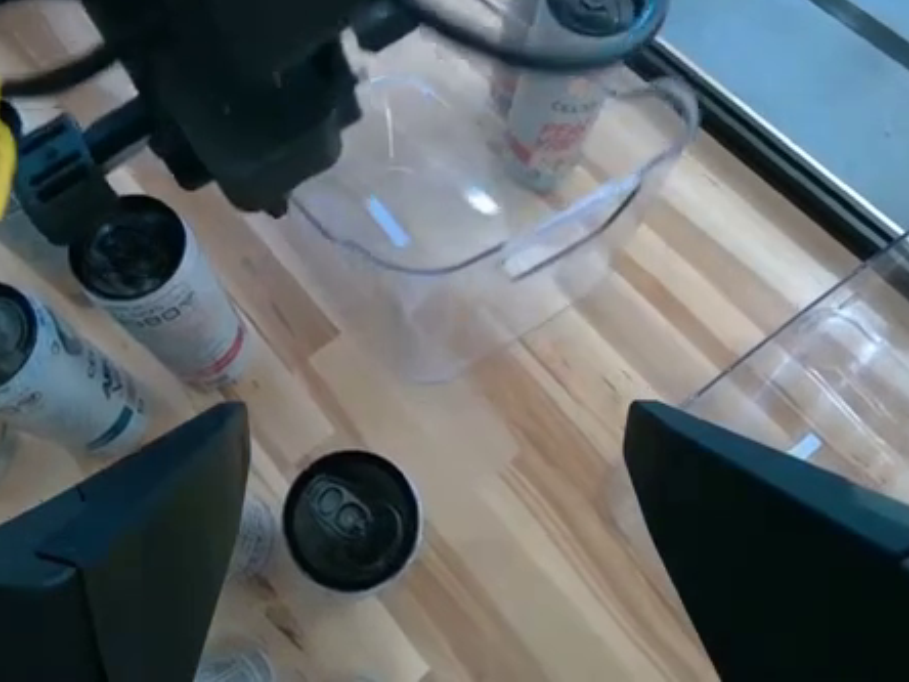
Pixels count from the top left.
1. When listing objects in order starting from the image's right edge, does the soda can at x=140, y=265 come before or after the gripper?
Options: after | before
after
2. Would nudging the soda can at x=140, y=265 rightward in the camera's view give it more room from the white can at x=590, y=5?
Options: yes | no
no
